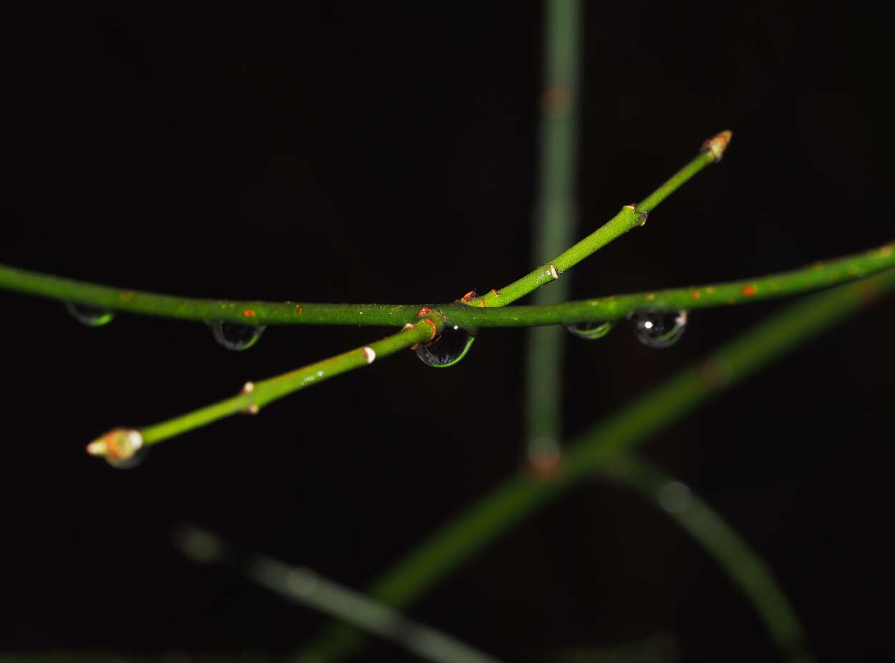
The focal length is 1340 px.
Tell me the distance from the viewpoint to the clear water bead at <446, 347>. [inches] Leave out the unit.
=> 3.6
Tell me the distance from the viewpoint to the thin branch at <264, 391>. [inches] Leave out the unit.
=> 3.1
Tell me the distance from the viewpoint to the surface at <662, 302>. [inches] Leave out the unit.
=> 3.4
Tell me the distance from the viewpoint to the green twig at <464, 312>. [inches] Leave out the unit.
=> 3.4
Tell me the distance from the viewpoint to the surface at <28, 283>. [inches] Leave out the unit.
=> 3.6
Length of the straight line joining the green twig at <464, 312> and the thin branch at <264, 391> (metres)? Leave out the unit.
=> 0.014
